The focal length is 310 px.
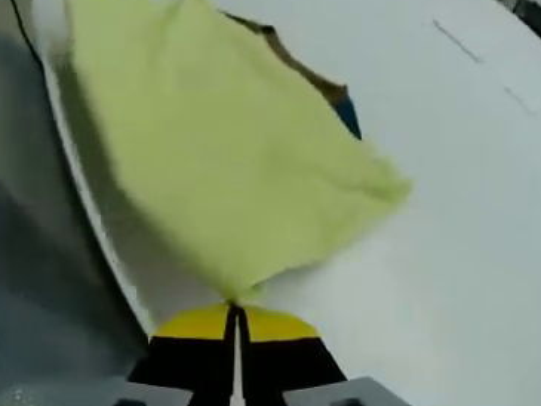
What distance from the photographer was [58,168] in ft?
0.731

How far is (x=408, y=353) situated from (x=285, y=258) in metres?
0.116

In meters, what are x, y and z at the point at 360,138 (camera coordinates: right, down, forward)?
(0.081, -0.056, 0.268)

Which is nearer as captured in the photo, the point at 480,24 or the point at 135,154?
the point at 135,154

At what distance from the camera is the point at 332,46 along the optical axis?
331 mm

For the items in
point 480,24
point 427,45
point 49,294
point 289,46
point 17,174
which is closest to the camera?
point 49,294

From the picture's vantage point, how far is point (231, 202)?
0.219 metres

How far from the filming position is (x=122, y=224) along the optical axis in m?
0.203

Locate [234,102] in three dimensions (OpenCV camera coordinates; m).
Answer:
(-0.030, -0.086, 0.261)

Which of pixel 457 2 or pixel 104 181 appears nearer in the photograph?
pixel 104 181

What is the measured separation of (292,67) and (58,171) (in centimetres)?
24.3

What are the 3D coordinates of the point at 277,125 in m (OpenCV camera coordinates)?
(0.007, -0.064, 0.255)

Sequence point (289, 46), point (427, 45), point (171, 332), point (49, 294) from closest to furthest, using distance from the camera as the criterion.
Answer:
point (171, 332), point (49, 294), point (289, 46), point (427, 45)

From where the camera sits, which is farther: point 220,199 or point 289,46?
point 289,46

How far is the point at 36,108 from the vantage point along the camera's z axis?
0.792 ft

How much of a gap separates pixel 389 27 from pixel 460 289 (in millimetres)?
364

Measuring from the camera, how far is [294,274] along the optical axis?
20.7 centimetres

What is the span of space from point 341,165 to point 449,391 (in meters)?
0.206

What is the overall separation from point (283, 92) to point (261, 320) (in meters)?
0.221

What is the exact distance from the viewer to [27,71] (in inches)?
10.14

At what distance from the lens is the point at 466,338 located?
0.653 ft

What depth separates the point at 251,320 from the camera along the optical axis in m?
0.100

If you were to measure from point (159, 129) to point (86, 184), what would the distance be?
0.073 m
